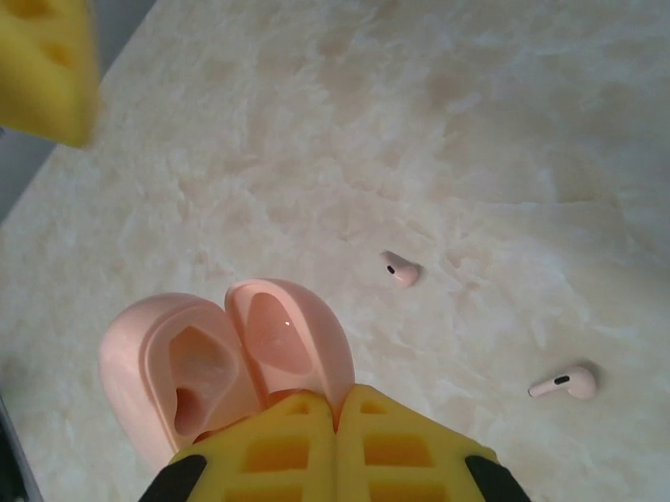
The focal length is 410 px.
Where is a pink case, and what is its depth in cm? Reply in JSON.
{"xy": [190, 368], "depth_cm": 9.1}
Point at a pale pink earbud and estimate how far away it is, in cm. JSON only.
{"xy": [578, 381], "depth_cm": 21.4}
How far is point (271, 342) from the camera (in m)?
0.092
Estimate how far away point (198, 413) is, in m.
0.089
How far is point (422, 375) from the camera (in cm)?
26.0
